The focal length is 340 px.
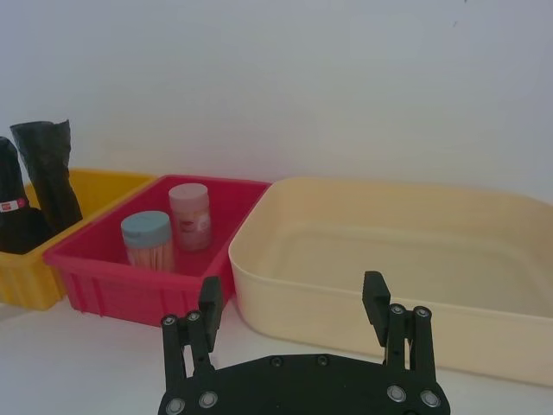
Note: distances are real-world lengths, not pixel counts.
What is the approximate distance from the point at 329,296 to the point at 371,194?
0.825ft

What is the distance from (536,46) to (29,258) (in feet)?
1.994

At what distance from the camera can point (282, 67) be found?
1.576ft

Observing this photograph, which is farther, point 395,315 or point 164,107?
point 164,107

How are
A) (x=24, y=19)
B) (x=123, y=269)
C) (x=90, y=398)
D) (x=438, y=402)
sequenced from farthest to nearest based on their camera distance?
(x=24, y=19), (x=123, y=269), (x=90, y=398), (x=438, y=402)

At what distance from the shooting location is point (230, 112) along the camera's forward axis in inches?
20.60

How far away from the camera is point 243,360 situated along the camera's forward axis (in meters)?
0.301

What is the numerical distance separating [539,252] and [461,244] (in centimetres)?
8.7

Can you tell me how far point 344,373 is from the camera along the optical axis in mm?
107

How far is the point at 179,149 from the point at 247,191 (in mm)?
155

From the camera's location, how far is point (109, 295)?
1.088ft

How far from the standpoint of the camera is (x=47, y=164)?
438 millimetres

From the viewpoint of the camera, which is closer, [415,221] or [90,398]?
[90,398]

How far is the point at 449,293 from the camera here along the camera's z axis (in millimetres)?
382

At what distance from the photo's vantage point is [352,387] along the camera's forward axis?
10.3 cm

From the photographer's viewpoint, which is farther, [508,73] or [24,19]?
[24,19]

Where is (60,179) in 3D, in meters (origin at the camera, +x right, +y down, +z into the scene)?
(-0.292, -0.037, 0.455)

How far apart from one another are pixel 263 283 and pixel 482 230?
349 millimetres

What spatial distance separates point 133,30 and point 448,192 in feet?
1.679

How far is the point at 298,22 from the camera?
0.452 metres

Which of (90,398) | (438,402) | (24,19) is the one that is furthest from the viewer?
(24,19)

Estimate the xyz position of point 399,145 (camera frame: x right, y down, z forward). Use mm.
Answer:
(176, -88, 487)

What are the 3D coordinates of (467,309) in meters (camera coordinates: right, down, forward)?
(0.140, 0.076, 0.249)
